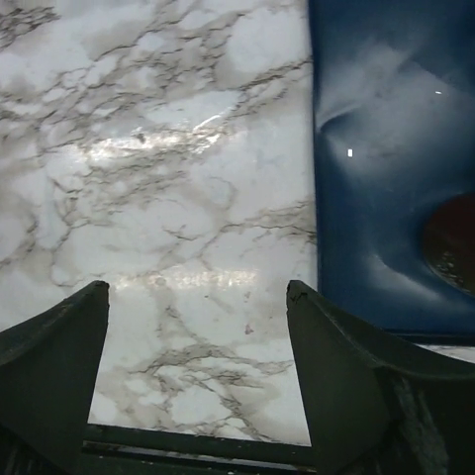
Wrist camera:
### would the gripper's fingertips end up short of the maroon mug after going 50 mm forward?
Yes

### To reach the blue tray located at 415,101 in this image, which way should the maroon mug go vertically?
Up

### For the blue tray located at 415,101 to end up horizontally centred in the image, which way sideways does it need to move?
Left

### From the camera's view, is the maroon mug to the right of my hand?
Yes

